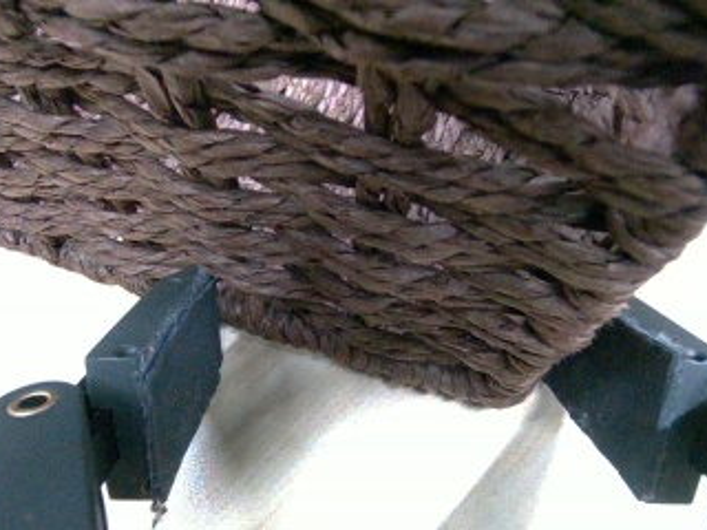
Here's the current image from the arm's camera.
Input: What's the depth of the spot at pixel (504, 290) in this frame?
a) 1 centimeter
b) 7 centimeters
c) 2 centimeters
d) 3 centimeters
Output: b) 7 centimeters
Input: For this image, is the spot at pixel (383, 363) less than 4 centimeters away from the camera?
a) No
b) Yes
Output: a) No
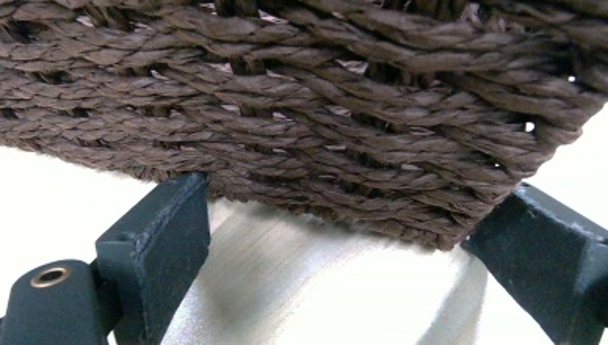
Input: What's the depth of the spot at pixel (79, 276) in this frame?
a) 12 centimeters
b) 6 centimeters
Output: b) 6 centimeters
Input: For this image, is the spot at pixel (453, 199) less than 20 centimeters away from the camera?
a) Yes
b) No
Output: a) Yes
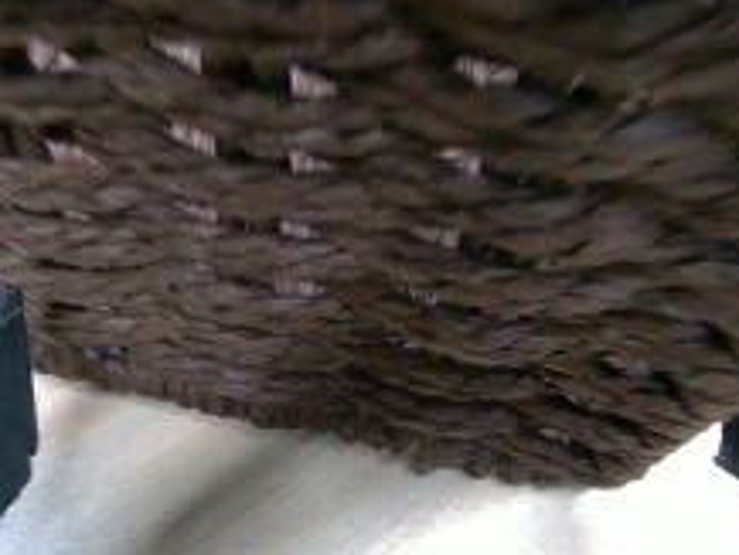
Input: What's the depth of the spot at pixel (611, 311) in this frame?
a) 7 centimeters
b) 3 centimeters
Output: a) 7 centimeters
Input: For this image, is the spot at pixel (689, 107) less than 10 centimeters away from the camera?
a) Yes
b) No
Output: a) Yes
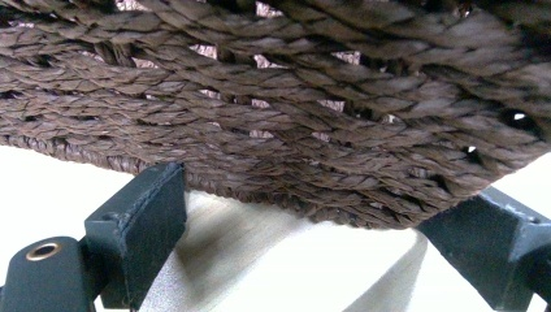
Input: What's the depth of the spot at pixel (52, 193) in this frame?
a) 115 centimeters
b) 11 centimeters
c) 24 centimeters
d) 53 centimeters
Output: b) 11 centimeters
Input: For this image, is the spot at pixel (484, 248) less than 10 centimeters away from the camera?
a) Yes
b) No
Output: a) Yes
